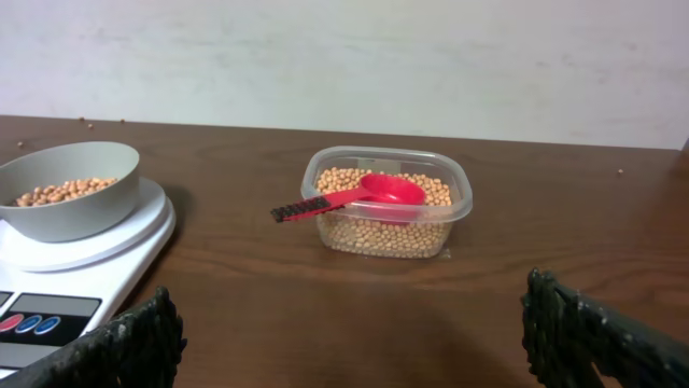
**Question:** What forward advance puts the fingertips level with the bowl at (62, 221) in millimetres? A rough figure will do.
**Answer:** about 168 mm

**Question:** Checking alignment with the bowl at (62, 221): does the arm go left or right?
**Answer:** left

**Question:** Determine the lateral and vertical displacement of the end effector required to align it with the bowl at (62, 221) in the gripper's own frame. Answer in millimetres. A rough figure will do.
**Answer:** left 223 mm, then down 65 mm

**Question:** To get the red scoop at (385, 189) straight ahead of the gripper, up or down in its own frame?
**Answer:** down

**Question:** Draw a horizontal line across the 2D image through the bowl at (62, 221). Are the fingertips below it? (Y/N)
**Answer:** Y

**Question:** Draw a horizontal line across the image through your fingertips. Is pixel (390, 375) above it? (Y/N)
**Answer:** N

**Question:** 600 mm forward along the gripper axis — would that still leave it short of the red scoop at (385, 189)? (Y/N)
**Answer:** N

